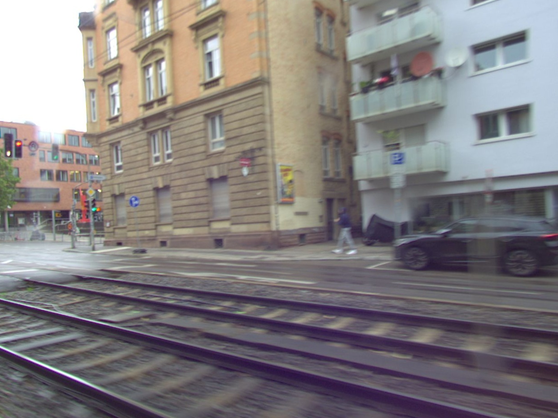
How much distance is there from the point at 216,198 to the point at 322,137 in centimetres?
675

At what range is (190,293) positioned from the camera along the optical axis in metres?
9.71

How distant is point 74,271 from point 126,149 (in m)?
13.5

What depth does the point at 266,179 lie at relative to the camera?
21042 millimetres

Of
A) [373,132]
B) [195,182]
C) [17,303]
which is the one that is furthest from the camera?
[195,182]

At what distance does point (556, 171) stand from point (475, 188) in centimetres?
275

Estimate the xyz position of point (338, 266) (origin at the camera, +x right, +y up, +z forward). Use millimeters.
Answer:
(2049, -1977, 16213)

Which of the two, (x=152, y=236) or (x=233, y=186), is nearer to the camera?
(x=233, y=186)

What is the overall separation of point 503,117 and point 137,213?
19522mm

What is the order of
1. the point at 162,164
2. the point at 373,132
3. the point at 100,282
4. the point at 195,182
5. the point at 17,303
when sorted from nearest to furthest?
the point at 17,303, the point at 100,282, the point at 373,132, the point at 195,182, the point at 162,164

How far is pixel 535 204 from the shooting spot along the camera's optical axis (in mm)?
19572

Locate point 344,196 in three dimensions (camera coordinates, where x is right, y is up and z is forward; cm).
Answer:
(368, 69, 2668)

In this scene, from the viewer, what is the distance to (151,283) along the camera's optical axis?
11892mm

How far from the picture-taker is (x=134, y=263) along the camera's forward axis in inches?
750

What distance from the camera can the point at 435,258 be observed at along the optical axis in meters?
13.9

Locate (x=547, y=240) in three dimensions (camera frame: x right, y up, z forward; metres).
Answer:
(6.72, -0.80, 12.34)

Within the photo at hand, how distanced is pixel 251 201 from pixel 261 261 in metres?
4.25

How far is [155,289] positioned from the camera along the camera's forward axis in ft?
34.4

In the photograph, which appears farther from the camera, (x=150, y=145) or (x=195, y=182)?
(x=150, y=145)

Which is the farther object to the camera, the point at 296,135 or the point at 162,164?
the point at 162,164

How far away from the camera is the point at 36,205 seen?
237 feet

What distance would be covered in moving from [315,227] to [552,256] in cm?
1272

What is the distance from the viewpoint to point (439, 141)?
20223 mm
